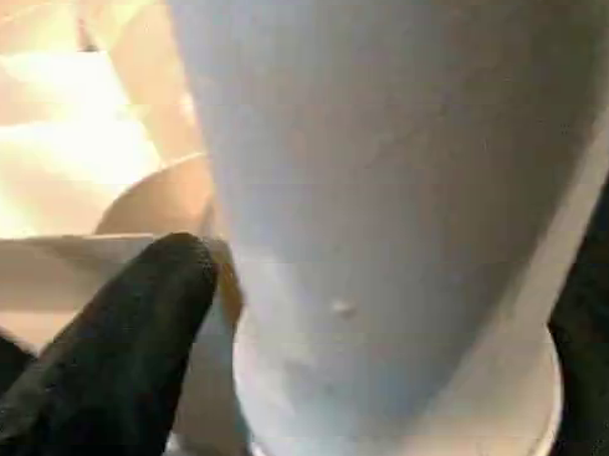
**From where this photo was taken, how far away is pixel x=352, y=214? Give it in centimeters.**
4.7 cm or so.

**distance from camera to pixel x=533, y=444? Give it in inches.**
Maybe 2.9 in.

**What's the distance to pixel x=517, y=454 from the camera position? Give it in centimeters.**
Estimated at 7.4 cm.

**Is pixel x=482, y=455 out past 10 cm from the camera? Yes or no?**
no

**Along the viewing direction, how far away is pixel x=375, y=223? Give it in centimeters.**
4.8 cm from the camera.

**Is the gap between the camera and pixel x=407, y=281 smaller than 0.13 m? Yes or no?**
yes

